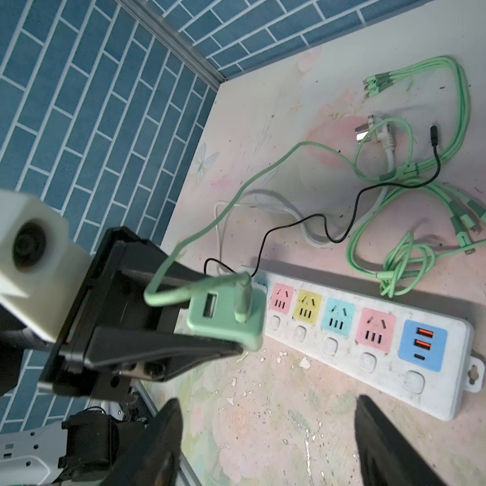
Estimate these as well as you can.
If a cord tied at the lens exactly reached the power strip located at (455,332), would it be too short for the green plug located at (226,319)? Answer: no
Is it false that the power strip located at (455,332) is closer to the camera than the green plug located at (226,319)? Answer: yes
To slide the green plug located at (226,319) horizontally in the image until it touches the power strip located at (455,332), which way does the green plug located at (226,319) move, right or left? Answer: right
